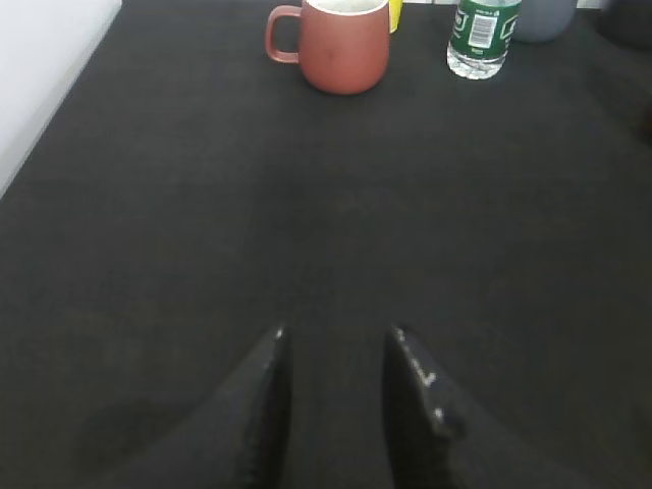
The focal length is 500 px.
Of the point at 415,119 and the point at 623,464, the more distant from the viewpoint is the point at 415,119.
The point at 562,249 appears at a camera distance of fourteen inches.
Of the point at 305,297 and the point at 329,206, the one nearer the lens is the point at 305,297.
